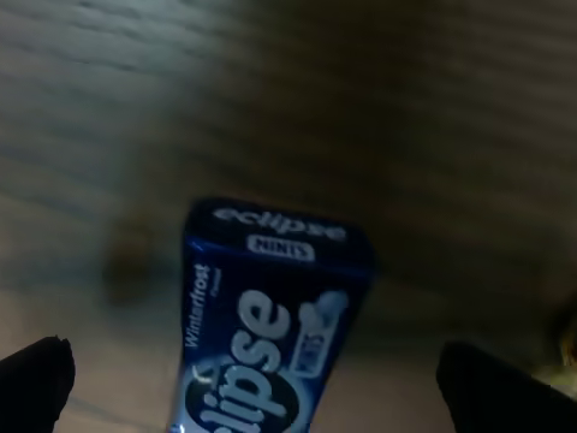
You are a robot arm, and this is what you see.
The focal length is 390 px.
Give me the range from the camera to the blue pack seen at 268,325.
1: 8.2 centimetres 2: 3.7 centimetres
1
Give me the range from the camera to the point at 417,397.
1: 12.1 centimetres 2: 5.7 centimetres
1
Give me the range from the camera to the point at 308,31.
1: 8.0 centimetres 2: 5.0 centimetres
1
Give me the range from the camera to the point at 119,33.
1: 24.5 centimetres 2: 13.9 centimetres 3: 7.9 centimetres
3
